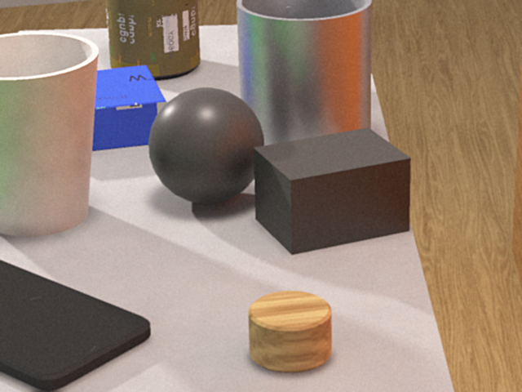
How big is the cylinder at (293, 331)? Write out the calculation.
True size ≈ 3.8 cm
Edge pixels: (249, 331), (331, 331)
Apparent size = 331 - 249 = 82 px
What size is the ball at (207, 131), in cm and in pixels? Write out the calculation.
True size ≈ 6.5 cm
Edge pixels: (188, 200), (220, 90)
Apparent size = √((220 - 188)² + (200 - 90)²) = 115 px
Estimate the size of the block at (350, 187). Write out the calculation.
True size ≈ 8.8 cm
Edge pixels: (255, 204), (409, 177)
Apparent size = √((409 - 255)² + (204 - 177)²) = 156 px
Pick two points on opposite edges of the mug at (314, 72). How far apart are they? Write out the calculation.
True size ≈ 8.0 cm
Edge pixels: (239, 72), (370, 72)
Apparent size = 370 - 239 = 131 px
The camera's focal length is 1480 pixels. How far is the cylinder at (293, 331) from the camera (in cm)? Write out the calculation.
Distance = focal length · true size / apparent size = 1480 · 3.8 / 82 = 68.6 cm
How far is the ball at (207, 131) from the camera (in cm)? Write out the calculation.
Distance = focal length · true size / apparent size = 1480 · 6.5 / 115 = 83.7 cm
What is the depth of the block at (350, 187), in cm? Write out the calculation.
Distance = focal length · true size / apparent size = 1480 · 8.8 / 156 = 83.5 cm
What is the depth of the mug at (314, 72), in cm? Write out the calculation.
Distance = focal length · true size / apparent size = 1480 · 8.0 / 131 = 90.4 cm
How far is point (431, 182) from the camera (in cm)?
303.2
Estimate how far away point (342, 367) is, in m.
0.68
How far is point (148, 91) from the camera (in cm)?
95.4
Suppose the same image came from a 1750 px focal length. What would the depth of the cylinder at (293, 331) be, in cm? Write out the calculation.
Distance = focal length · true size / apparent size = 1750 · 3.8 / 82 = 81.1 cm
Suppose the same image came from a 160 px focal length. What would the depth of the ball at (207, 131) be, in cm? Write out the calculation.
Distance = focal length · true size / apparent size = 160 · 6.5 / 115 = 9.0 cm
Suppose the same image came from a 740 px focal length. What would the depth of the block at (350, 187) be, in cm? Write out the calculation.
Distance = focal length · true size / apparent size = 740 · 8.8 / 156 = 41.7 cm
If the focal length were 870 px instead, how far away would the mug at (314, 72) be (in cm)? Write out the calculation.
Distance = focal length · true size / apparent size = 870 · 8.0 / 131 = 53.1 cm
